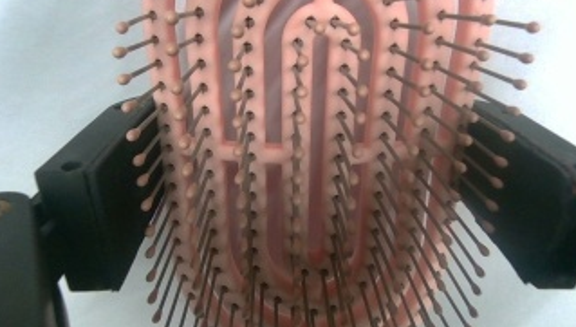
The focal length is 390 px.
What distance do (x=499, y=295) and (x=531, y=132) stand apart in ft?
0.350

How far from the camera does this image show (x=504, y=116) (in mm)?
83

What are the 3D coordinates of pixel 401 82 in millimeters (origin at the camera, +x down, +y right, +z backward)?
(-17, 24, -83)

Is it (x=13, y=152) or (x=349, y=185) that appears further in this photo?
(x=13, y=152)

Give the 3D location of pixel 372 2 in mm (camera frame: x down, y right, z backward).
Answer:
(-33, 17, -78)

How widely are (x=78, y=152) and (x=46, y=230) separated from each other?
0.56 inches

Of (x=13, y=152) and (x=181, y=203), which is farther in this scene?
(x=13, y=152)

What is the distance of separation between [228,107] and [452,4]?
52 millimetres

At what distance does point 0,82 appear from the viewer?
4.57 inches

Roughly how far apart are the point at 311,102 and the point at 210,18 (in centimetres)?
2.7

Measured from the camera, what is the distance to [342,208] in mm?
93

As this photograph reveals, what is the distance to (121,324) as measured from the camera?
14.7cm

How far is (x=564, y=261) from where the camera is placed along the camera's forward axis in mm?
73

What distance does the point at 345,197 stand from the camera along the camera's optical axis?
9.2 cm

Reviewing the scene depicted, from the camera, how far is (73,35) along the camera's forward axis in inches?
4.46

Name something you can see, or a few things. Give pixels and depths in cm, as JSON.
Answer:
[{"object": "pink hairbrush", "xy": [318, 138], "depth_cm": 8.8}]

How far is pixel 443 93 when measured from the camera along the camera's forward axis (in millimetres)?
86
